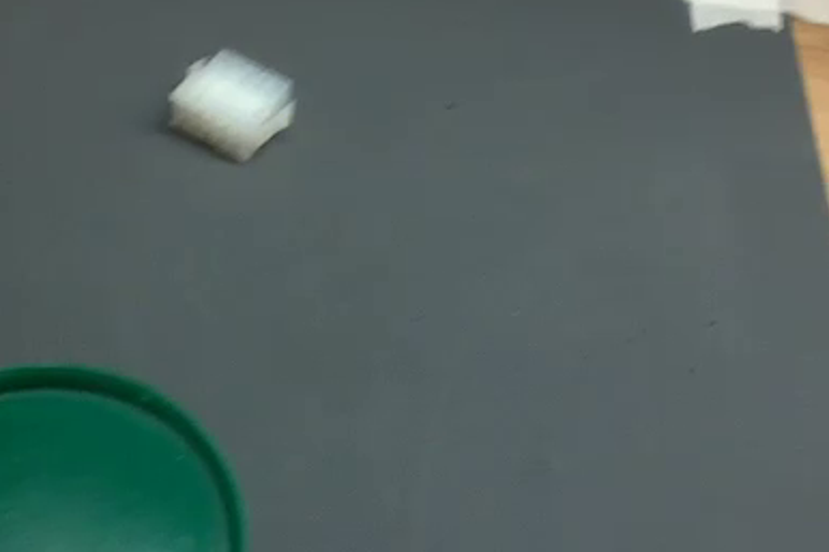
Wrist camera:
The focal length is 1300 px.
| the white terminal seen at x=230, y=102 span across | 3.0 centimetres. |
